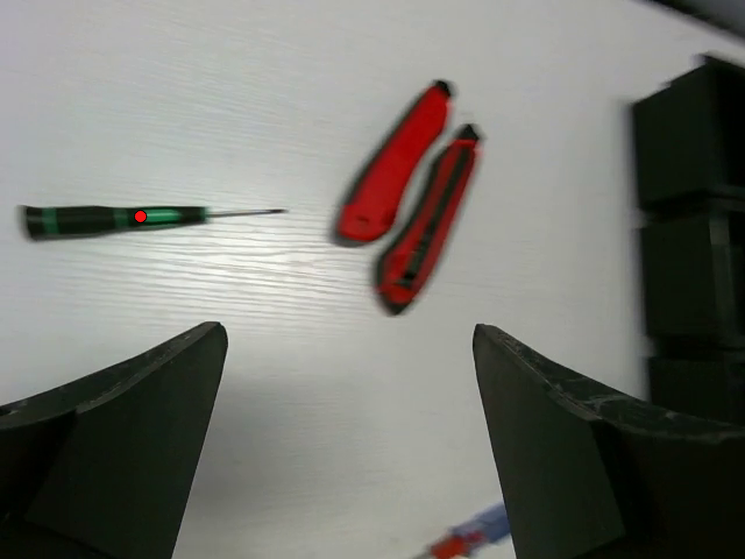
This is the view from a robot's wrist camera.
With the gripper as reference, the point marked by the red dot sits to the left.
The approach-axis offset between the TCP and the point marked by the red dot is 4.6 in.
